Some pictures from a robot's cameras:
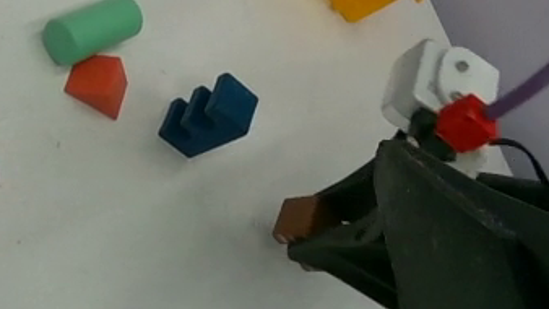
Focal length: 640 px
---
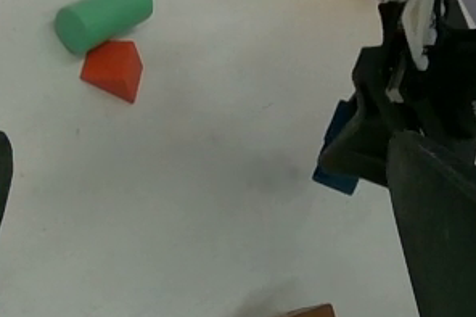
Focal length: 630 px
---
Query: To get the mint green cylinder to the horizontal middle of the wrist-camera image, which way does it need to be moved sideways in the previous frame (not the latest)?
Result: right
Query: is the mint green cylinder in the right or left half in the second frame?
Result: left
